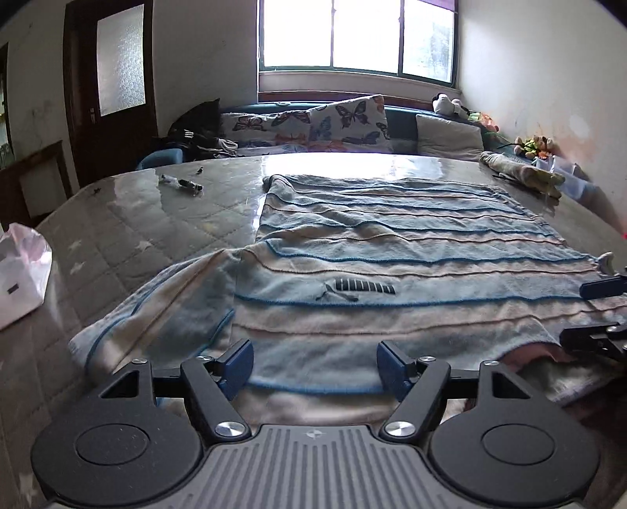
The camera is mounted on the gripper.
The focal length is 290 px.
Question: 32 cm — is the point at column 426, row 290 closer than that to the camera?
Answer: Yes

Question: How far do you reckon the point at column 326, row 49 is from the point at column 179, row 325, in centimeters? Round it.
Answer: 298 cm

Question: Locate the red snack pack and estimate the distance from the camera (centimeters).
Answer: Can't see any red snack pack

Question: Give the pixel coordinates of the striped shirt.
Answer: column 392, row 242

